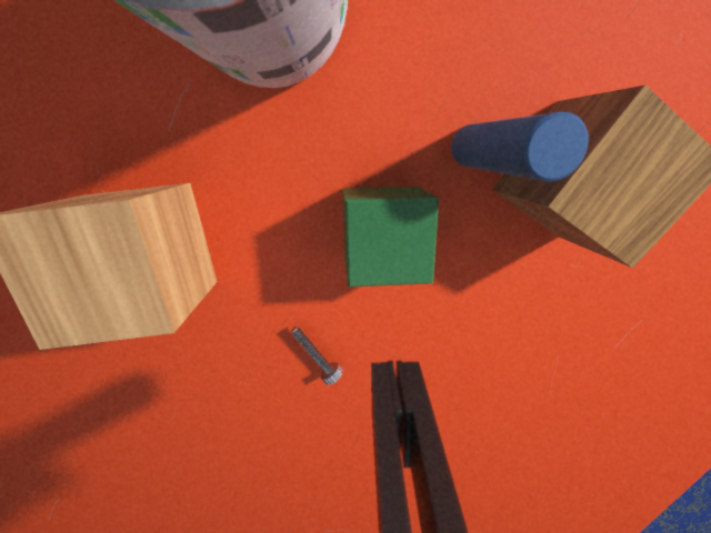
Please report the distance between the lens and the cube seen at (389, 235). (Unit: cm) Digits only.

15.3

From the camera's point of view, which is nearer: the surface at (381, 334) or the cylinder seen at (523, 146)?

cylinder seen at (523, 146)

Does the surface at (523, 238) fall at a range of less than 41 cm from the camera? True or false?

true

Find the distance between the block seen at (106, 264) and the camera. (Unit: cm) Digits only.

13.3

